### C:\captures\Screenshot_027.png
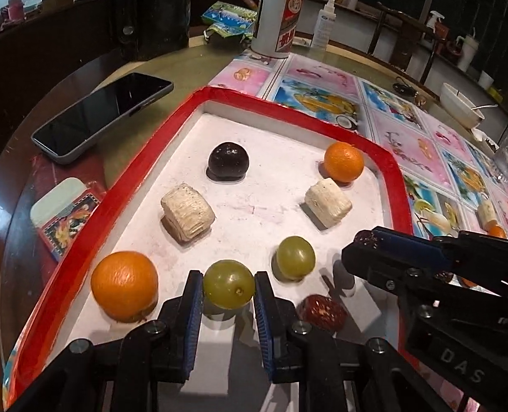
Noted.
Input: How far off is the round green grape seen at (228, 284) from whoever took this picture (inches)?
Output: 4.2
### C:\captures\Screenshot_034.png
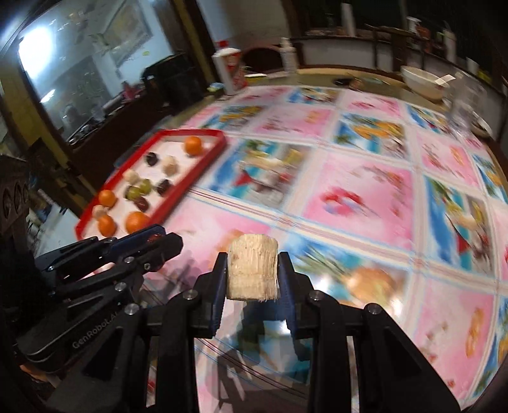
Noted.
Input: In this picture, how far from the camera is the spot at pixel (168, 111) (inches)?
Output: 23.8
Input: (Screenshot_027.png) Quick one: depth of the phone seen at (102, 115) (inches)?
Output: 8.4
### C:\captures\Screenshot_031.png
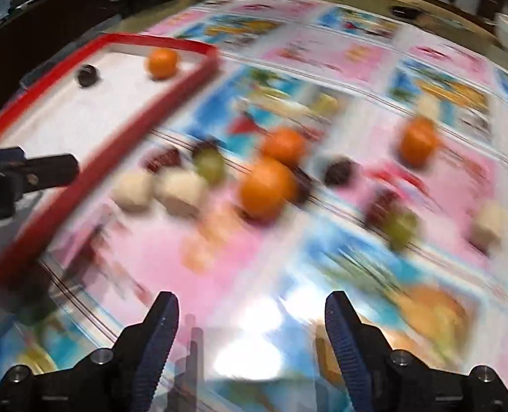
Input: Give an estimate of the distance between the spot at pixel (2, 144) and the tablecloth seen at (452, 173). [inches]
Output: 18.6
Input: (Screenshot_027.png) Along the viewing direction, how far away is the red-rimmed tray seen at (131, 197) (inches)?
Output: 6.1
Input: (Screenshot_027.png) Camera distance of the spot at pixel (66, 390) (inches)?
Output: 1.6
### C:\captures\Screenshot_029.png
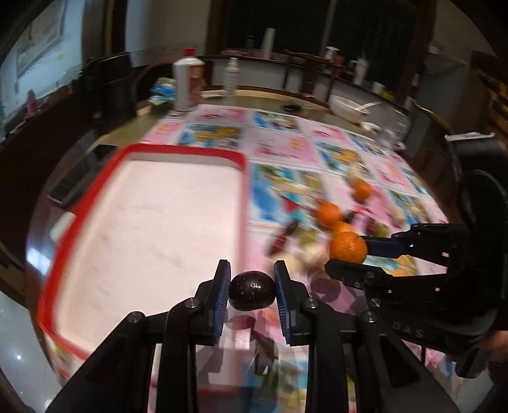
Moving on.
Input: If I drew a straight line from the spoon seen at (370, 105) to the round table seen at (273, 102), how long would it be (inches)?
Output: 19.5
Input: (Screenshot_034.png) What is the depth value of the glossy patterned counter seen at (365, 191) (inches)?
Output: 7.9
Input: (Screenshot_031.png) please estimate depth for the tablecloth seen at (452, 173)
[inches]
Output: 8.3
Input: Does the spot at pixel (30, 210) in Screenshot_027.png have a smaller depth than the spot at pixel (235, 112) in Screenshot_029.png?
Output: yep
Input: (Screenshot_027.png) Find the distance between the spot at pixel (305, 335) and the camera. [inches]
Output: 3.0
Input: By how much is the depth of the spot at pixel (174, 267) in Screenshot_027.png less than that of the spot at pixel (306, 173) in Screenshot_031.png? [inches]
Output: 2.9
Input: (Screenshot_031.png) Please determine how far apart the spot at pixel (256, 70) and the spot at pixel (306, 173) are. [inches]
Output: 6.0
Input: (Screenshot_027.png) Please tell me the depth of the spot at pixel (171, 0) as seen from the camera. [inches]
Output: 13.6
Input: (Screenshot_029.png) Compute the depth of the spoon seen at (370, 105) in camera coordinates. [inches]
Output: 27.2
